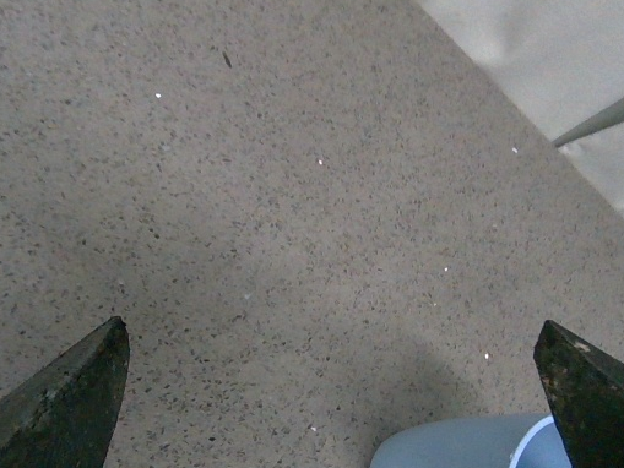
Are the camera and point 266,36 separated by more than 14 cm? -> Yep.
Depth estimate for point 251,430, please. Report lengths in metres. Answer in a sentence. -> From where the picture was taken, point 251,430 is about 0.243 m away.
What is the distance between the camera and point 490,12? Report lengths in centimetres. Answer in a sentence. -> The camera sees point 490,12 at a depth of 39.2 cm.
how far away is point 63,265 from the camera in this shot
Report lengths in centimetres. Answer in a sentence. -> The depth of point 63,265 is 22.7 cm.
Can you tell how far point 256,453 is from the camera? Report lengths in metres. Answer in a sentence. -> Point 256,453 has a depth from the camera of 0.241 m.
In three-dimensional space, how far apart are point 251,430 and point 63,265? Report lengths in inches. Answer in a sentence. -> Measured point to point, point 251,430 and point 63,265 are 4.9 in apart.
